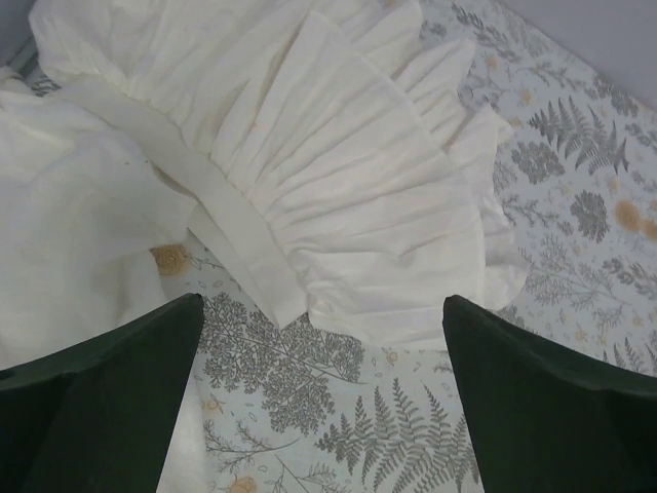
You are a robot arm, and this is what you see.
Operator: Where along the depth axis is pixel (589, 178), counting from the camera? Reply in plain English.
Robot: About 47.8 cm from the camera.
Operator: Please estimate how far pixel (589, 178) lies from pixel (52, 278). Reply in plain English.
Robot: approx 55.3 cm
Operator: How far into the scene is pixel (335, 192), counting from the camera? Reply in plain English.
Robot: It's roughly 34.3 cm from the lens.
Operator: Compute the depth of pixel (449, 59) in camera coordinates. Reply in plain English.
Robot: 39.0 cm or so.
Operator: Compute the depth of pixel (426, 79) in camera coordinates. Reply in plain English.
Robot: Its depth is about 38.8 cm.
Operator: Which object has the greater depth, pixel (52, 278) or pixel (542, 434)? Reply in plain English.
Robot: Pixel (52, 278) is farther.
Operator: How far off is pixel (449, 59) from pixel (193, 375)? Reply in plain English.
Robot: ~37.1 cm
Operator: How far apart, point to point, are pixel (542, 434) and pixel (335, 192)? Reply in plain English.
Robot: Straight line: 28.0 cm.
